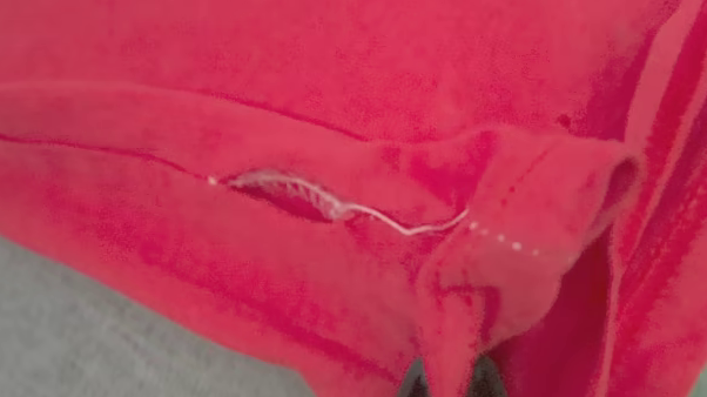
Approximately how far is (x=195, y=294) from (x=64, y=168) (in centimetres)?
4.1

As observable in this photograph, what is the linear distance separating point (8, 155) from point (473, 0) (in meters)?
0.104

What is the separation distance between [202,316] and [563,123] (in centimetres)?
7.9

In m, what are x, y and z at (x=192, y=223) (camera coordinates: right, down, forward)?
(-0.032, 0.005, 0.121)

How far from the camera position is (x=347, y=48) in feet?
0.415

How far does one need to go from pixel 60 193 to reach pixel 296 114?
5.2 cm

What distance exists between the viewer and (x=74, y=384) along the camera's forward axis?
12.7 centimetres

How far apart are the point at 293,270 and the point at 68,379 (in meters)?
0.056

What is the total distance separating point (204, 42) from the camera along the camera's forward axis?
0.134 metres

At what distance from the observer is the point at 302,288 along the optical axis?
0.112 metres

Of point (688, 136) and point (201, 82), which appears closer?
point (688, 136)

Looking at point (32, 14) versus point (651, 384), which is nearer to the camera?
point (651, 384)

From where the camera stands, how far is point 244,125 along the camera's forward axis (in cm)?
12.2

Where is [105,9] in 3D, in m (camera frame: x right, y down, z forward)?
(-0.054, -0.041, 0.143)

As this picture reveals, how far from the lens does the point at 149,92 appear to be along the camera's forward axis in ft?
0.426

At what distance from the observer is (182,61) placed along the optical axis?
0.441ft

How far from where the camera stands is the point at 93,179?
5.09 inches

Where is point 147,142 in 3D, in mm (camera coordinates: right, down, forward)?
(-41, -11, 127)

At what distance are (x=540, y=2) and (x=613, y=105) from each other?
1.03 inches

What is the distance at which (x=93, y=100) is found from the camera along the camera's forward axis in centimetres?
13.0
